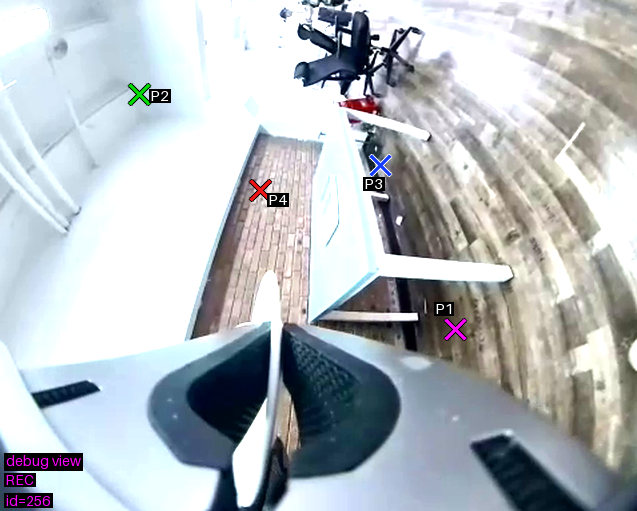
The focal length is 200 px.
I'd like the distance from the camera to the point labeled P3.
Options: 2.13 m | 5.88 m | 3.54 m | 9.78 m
2.13 m
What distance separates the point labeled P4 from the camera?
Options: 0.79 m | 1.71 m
1.71 m
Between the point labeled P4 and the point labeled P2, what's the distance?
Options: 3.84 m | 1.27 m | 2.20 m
2.20 m
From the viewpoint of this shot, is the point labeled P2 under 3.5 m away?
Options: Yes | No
Yes
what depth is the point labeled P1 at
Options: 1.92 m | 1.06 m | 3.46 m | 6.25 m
1.06 m
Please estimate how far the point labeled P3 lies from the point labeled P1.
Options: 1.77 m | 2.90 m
1.77 m
